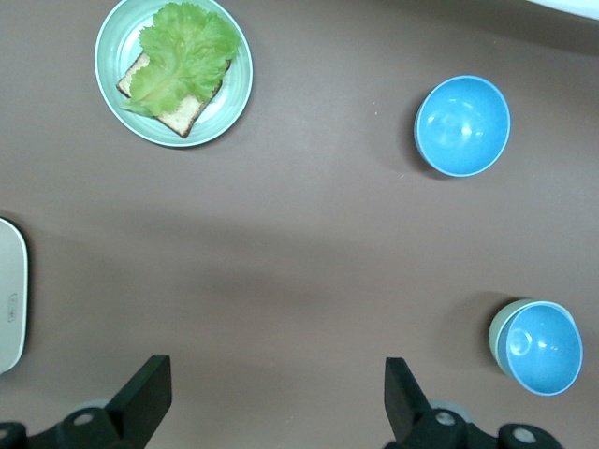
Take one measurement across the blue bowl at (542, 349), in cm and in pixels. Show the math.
True span ≈ 13.2 cm
Opposite edges: (516, 380), (570, 315)
Span in the image = √((570 - 516)² + (380 - 315)²) = 85 px
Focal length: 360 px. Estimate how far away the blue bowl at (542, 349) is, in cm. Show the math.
Distance = focal length × true span / span in the image = 360 × 13.2 / 85 = 55.9 cm
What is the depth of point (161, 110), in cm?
47.3
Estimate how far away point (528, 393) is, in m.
0.64
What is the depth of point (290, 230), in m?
0.54
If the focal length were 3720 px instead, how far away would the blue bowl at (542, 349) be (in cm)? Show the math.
Distance = focal length × true span / span in the image = 3720 × 13.2 / 85 = 577.7 cm
